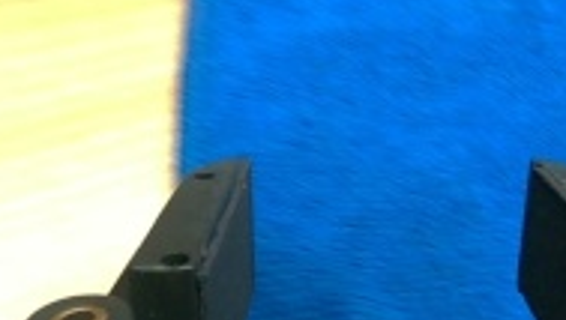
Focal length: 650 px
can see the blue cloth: yes
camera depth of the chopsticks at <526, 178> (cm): no chopsticks in view
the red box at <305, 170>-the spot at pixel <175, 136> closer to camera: not in view
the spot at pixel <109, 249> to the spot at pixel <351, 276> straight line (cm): 5.4
